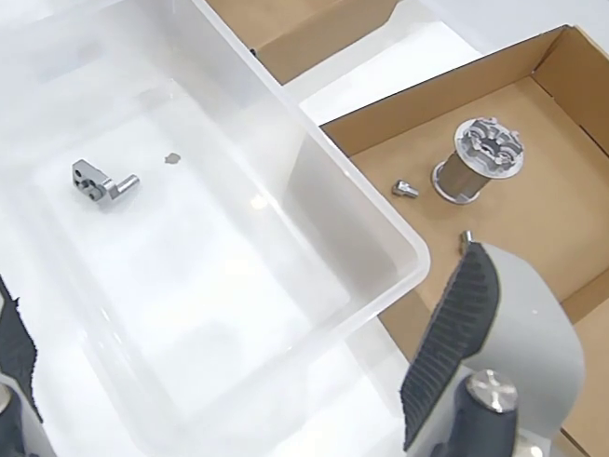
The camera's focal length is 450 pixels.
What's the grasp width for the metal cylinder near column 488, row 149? 0.047 metres.
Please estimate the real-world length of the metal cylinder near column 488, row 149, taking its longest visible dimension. 0.077 metres.
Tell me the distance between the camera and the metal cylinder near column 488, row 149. 0.349 metres.
